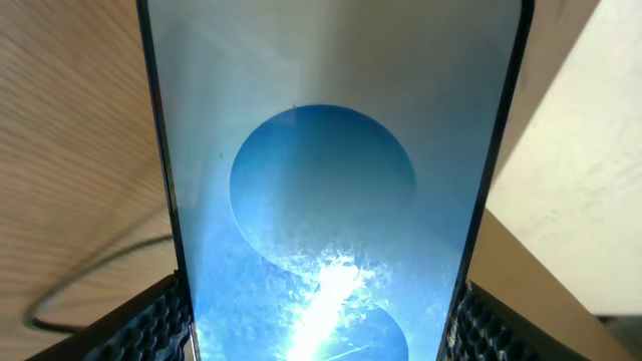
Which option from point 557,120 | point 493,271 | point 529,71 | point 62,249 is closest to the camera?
point 62,249

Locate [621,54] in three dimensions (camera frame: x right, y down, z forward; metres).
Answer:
(0.322, -0.137, 0.350)

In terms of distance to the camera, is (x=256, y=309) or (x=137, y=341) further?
(x=256, y=309)

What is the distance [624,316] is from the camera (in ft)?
2.21

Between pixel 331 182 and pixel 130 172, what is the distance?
14.8 cm

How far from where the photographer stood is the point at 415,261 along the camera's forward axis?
3.28 inches

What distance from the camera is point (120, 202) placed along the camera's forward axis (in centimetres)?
19.1

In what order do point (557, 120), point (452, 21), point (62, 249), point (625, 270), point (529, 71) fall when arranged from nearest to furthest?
point (452, 21)
point (62, 249)
point (529, 71)
point (557, 120)
point (625, 270)

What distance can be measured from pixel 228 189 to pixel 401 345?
6.5 centimetres

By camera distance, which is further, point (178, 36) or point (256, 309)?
point (256, 309)

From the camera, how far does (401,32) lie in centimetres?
6.6

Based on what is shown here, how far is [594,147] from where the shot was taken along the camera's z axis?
1.520 feet

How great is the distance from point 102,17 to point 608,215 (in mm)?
689

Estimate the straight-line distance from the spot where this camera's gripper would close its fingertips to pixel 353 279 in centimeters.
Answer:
1.5

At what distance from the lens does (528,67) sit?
0.36 metres

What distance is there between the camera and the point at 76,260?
20.9 cm

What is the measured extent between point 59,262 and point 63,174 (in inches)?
3.13

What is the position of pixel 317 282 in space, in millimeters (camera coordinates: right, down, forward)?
(-2, 27, 87)

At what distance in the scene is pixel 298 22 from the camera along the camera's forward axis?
0.07m

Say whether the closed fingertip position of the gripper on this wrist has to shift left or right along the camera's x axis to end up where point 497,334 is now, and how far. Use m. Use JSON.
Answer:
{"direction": "right", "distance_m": 0.039}

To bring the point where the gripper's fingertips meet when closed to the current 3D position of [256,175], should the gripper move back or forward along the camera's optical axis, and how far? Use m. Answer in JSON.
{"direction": "back", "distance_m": 0.017}

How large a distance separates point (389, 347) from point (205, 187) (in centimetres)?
6.8

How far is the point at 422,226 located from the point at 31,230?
0.665ft

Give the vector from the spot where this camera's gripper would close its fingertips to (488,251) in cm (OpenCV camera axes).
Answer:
(45.6, 16.2, 80.4)

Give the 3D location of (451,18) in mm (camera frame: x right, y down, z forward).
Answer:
(26, -32, 65)

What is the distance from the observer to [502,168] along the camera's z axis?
0.72 metres

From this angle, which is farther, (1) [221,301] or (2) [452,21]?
(1) [221,301]
